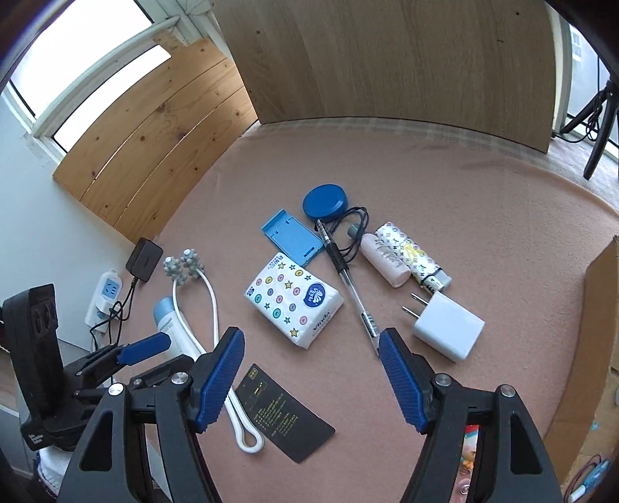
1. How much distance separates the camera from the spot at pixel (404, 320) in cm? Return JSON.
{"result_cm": 17.8}
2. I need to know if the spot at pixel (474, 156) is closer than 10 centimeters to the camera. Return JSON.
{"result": false}
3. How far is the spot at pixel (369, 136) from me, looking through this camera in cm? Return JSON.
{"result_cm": 29.8}
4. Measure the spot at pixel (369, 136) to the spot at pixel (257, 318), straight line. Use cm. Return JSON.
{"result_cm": 28.3}
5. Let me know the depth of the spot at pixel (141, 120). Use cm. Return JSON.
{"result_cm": 30.0}
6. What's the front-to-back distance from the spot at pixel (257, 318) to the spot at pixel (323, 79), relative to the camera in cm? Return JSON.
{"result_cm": 7.2}
